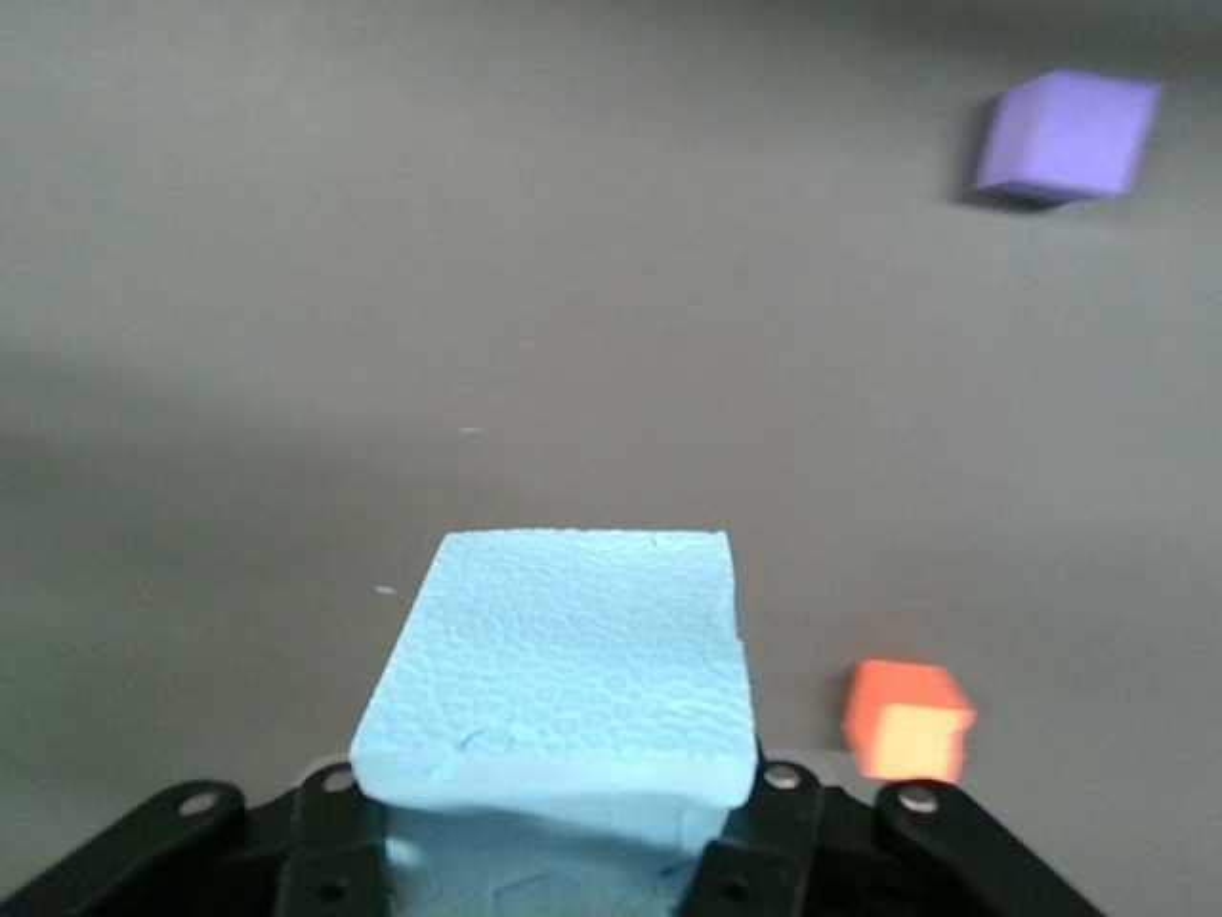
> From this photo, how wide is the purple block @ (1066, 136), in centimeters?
9.2 centimeters
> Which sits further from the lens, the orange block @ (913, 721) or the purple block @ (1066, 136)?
the orange block
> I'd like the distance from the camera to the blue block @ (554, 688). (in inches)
4.4 inches
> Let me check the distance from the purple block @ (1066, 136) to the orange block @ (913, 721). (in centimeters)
39.0 centimeters
